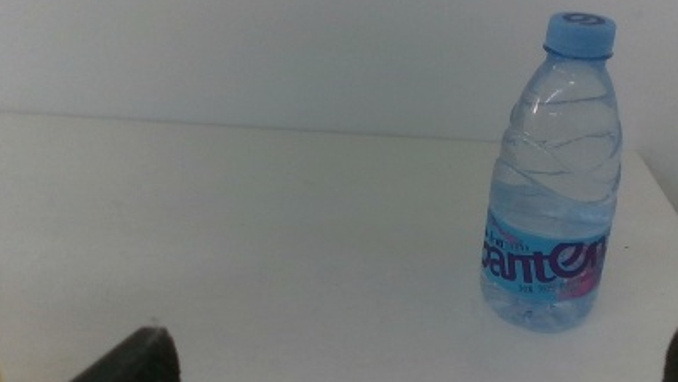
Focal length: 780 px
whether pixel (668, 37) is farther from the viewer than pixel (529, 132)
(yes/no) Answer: Yes.
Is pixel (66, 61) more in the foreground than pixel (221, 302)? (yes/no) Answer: No.
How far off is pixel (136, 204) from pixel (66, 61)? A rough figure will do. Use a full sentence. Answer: Measured point to point, pixel (66, 61) and pixel (136, 204) are 192 millimetres apart.
